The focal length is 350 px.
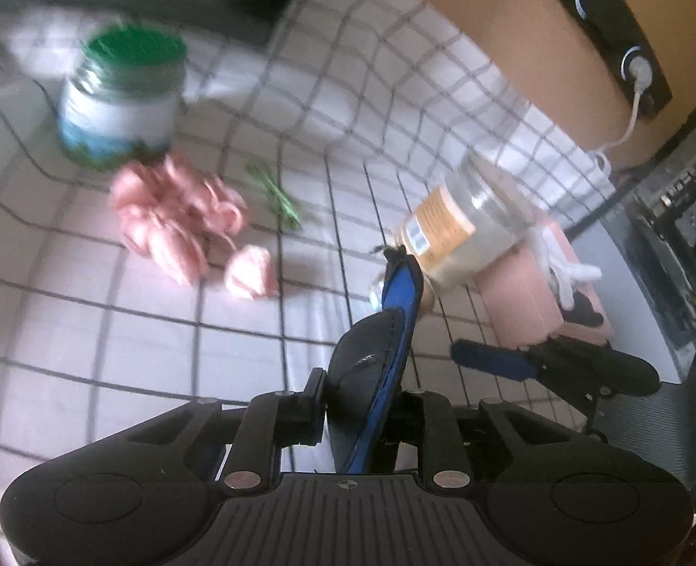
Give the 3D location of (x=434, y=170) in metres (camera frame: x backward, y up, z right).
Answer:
(-0.415, 0.138, 0.106)

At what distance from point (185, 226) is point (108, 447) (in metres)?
0.135

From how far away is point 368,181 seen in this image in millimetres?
343

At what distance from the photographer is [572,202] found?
18.78 inches

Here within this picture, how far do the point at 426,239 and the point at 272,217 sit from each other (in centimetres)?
11.3

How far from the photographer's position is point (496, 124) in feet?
1.279

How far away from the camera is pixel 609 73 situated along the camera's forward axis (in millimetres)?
336

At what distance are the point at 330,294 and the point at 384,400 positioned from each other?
0.447 ft

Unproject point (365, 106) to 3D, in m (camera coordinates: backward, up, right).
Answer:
(-0.317, 0.172, 0.017)

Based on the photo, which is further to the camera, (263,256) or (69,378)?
(263,256)

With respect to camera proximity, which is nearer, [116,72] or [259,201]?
[116,72]

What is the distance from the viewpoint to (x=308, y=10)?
263mm

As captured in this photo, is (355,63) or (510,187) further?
(355,63)

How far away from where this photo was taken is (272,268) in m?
0.196

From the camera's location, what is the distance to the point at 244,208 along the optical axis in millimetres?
206

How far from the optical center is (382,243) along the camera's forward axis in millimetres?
293

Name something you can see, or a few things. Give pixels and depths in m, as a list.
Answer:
- green-lidded jar (123, 102): 0.140 m
- pink box (526, 291): 0.294 m
- open plastic jar (464, 225): 0.237 m
- green hair clip (275, 196): 0.252 m
- pink scrunchie (175, 220): 0.169 m

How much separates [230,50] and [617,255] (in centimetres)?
57.0
